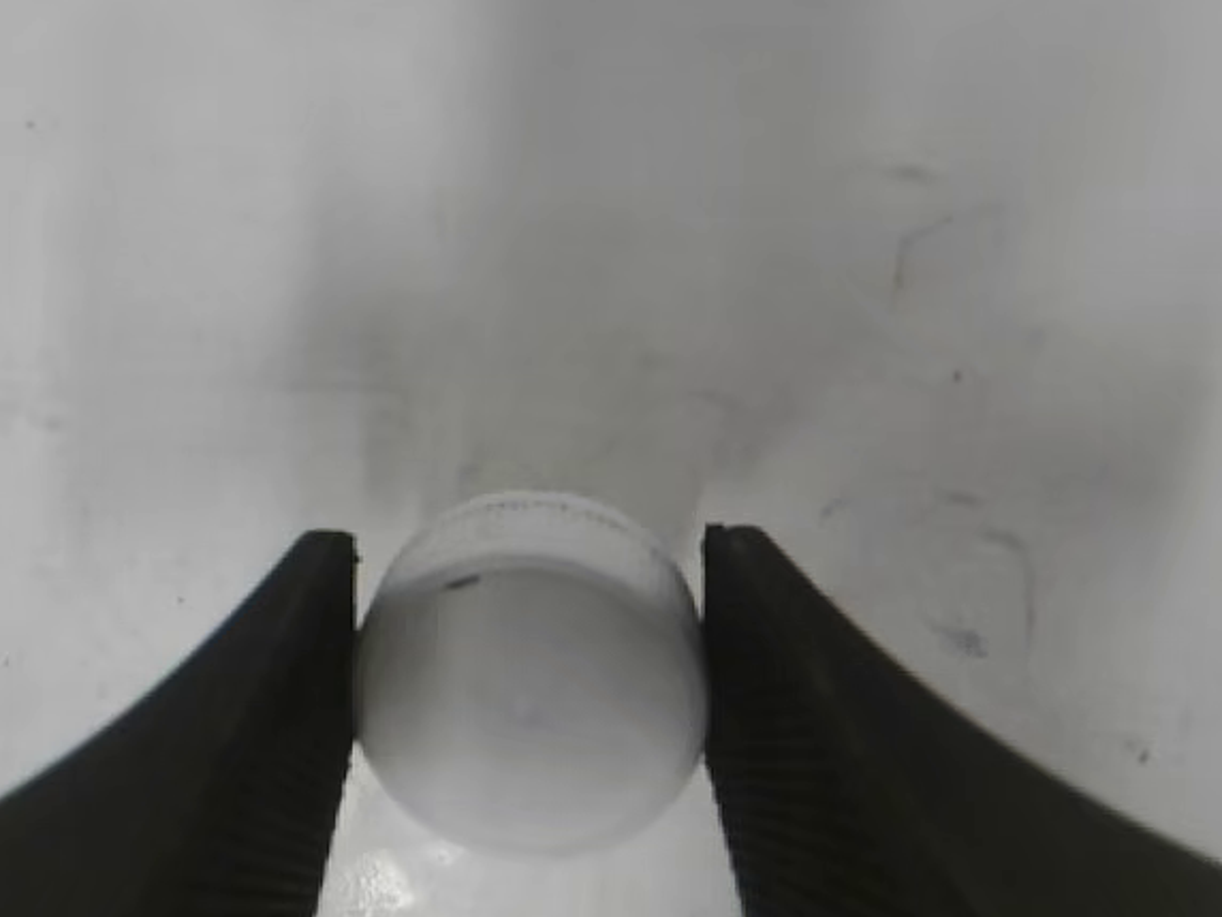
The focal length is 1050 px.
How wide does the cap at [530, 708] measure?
Looks like 3.6 centimetres.
